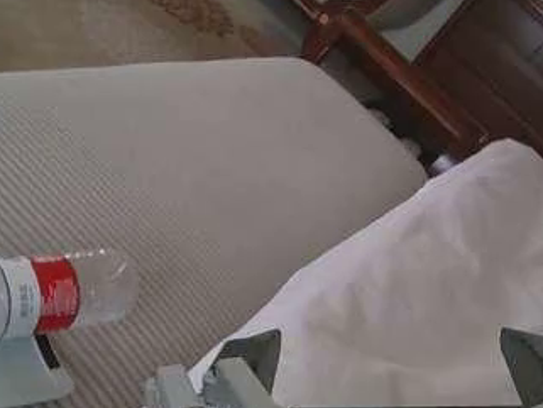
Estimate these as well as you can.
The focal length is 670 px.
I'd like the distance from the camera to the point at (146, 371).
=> About 24.2 inches.
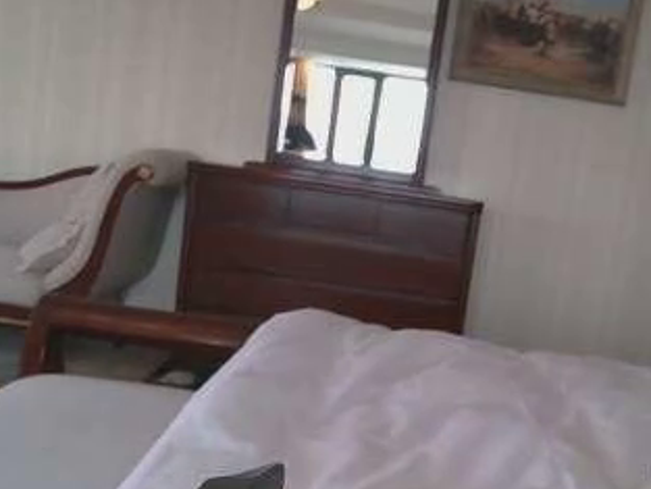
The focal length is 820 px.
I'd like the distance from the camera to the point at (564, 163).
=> About 142.7 inches.
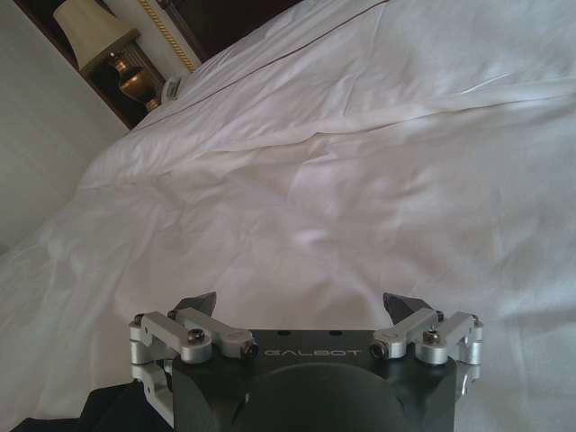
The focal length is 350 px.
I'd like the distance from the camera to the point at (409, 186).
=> About 11.3 inches.
